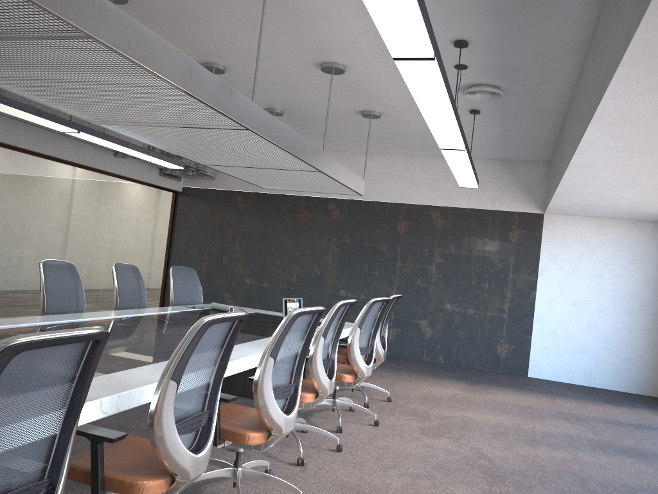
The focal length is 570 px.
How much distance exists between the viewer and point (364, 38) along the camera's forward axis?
4.87m

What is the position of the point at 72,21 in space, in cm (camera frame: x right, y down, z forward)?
(-108, -95, 240)

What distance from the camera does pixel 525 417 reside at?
6.09 m

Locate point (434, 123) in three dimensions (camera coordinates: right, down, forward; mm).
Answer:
(733, -853, 3952)

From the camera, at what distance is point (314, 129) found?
848 centimetres

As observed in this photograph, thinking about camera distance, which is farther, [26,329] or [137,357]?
[26,329]

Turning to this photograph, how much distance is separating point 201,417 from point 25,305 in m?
6.36

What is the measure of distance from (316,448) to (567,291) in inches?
229

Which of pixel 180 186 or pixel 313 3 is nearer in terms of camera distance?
pixel 313 3

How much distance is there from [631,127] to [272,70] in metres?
3.55

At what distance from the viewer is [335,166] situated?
5976mm

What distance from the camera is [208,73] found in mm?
3454

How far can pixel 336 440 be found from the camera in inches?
170

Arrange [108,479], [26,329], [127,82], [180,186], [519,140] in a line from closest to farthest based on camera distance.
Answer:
[108,479] → [127,82] → [26,329] → [519,140] → [180,186]

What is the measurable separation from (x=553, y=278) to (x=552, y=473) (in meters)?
4.90

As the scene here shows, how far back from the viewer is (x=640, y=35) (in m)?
2.47

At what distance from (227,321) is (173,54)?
1.60 metres

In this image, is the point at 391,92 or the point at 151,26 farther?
the point at 391,92

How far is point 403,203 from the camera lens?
9.56m

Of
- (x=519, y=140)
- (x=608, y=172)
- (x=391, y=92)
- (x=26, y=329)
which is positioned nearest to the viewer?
(x=26, y=329)

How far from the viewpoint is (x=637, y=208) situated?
7.33 meters

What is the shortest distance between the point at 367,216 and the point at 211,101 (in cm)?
638

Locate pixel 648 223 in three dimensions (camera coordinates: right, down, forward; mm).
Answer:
(4722, -347, 8434)
